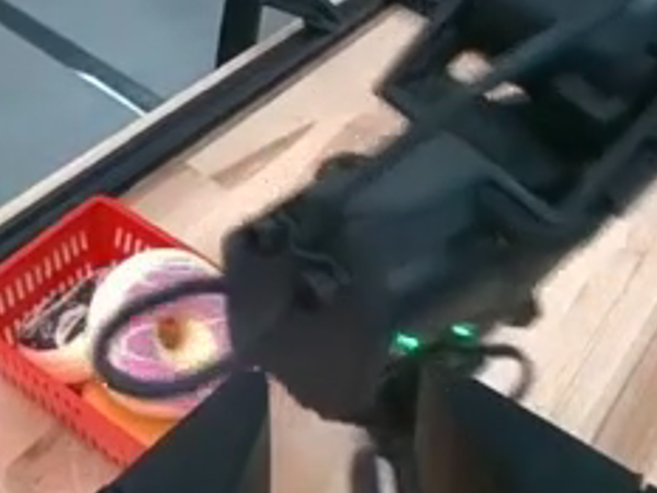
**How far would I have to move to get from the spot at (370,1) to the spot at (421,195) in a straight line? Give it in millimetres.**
approx 572 mm

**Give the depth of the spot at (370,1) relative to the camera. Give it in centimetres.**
80.1 cm or so.

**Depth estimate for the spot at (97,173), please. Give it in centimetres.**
About 59.2 cm.

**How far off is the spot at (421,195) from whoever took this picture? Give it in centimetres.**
It's roughly 26.4 cm from the lens.

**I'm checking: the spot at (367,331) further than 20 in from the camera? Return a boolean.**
False

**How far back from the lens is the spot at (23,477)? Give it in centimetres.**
The depth is 45.1 cm.

